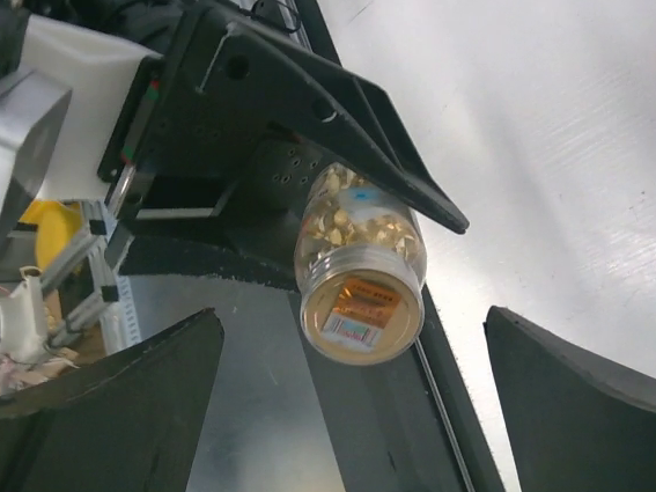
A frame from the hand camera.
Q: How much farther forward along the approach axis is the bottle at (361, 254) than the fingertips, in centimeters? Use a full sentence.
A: The forward distance from the fingertips along the gripper's axis to the bottle at (361, 254) is 1.1 centimeters.
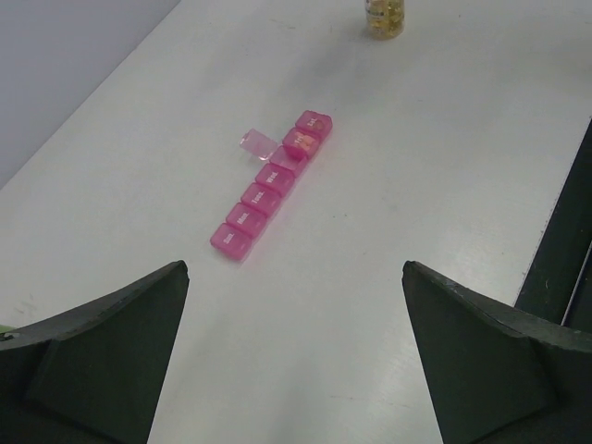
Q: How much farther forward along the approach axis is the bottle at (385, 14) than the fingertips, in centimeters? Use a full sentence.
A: The forward distance from the fingertips along the gripper's axis to the bottle at (385, 14) is 42.3 centimeters.
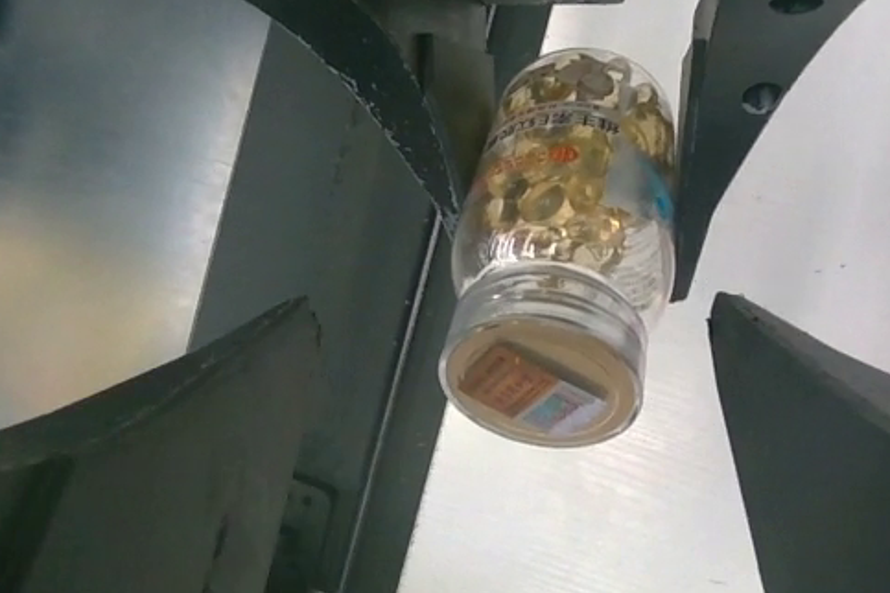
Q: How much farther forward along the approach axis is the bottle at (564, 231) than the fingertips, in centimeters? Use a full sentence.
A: The forward distance from the fingertips along the gripper's axis to the bottle at (564, 231) is 1.3 centimeters.
